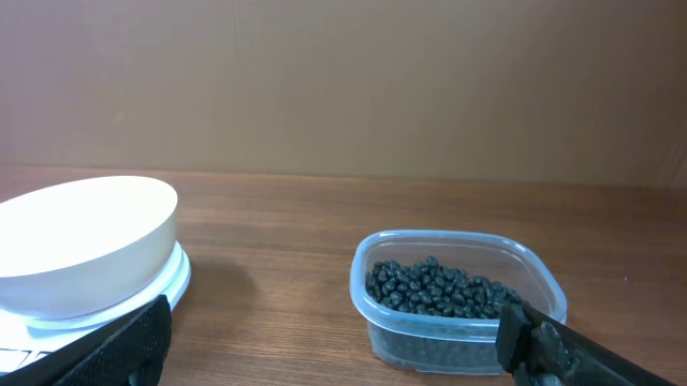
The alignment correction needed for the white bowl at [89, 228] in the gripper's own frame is 26.7 cm left and 11.6 cm down.
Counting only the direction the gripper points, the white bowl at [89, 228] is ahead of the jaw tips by 24.3 cm.
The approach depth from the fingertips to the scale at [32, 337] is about 13.4 cm.
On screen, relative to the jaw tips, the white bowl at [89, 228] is higher.
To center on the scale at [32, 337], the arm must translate left.
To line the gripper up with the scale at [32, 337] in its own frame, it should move 25.2 cm left and 15.3 cm down.
